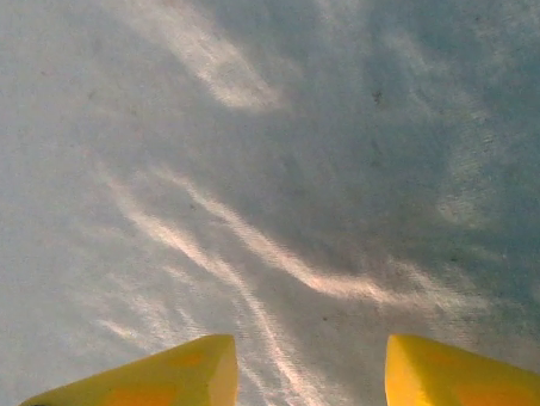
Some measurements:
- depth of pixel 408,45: 8.2 cm.
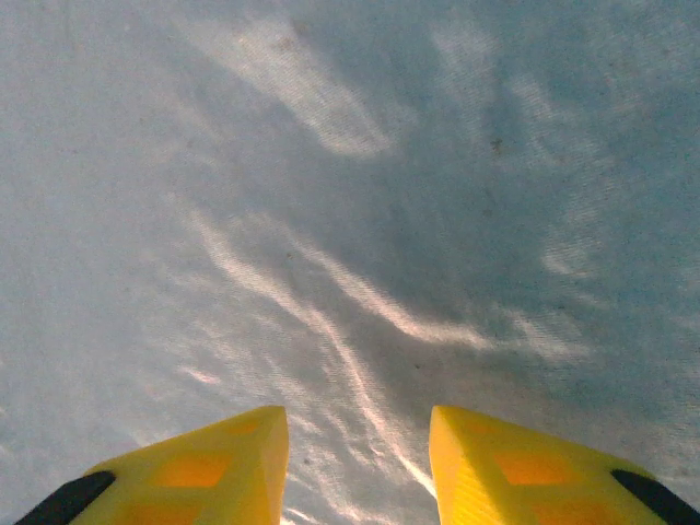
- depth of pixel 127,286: 16.2 cm.
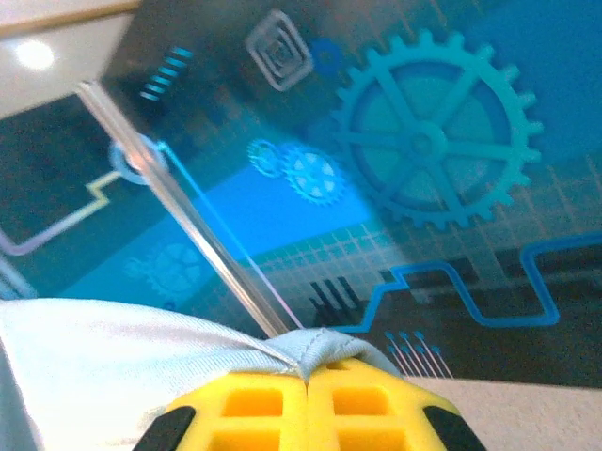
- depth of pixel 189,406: 6.3 cm.
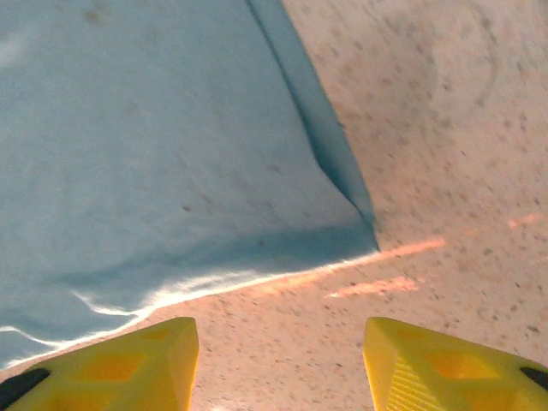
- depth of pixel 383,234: 15.2 cm.
